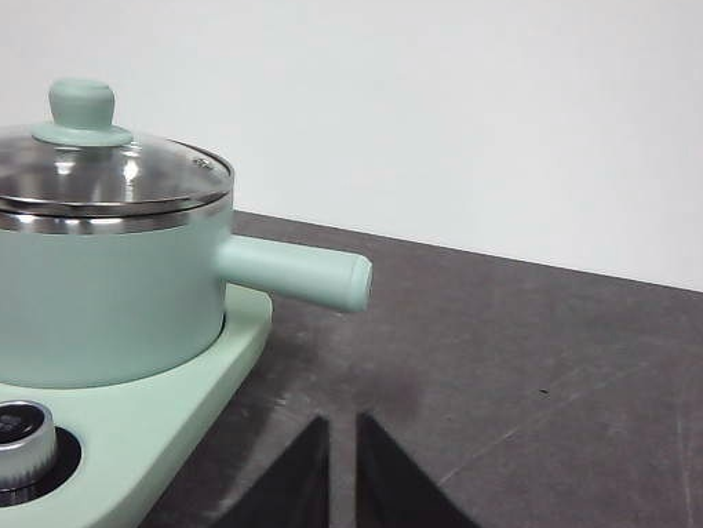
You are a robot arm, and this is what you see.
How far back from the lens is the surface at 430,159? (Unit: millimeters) 720 millimeters, roughly.
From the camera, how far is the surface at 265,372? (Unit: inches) Looks like 17.0 inches.
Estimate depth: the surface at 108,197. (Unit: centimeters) It's about 27.9 centimeters away.
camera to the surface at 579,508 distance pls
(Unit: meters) Its depth is about 0.344 meters.
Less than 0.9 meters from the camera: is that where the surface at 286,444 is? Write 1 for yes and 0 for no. 1
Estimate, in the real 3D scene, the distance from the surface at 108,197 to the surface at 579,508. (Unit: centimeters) They're about 29.5 centimeters apart.
